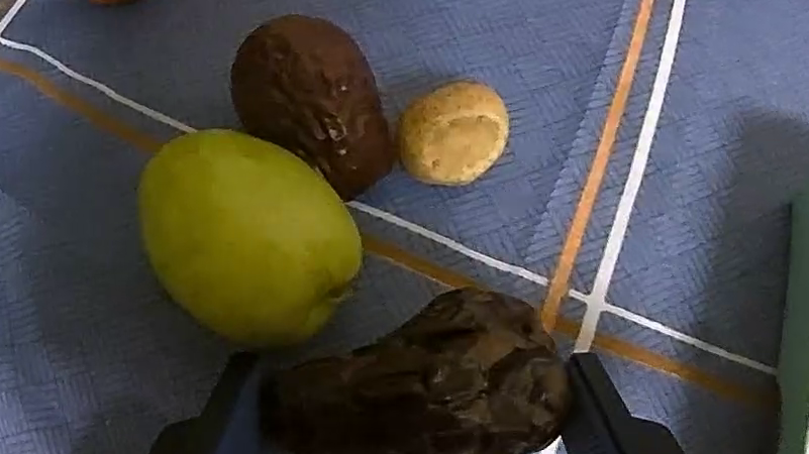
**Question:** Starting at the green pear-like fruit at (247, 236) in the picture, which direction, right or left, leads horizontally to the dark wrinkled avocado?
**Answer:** right

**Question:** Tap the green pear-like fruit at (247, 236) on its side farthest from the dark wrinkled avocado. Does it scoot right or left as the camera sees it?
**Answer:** right

